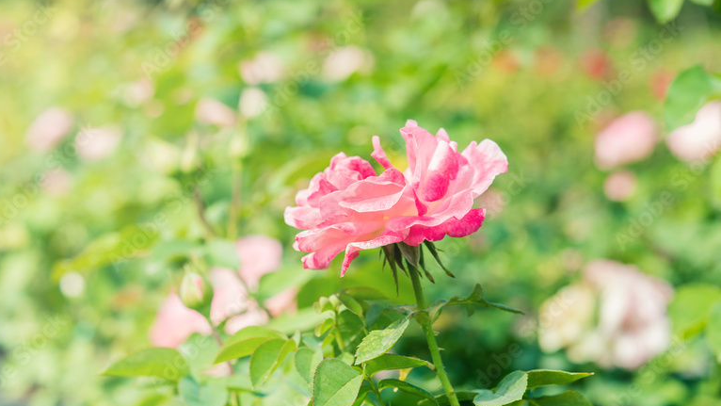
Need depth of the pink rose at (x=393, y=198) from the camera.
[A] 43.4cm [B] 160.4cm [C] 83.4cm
A
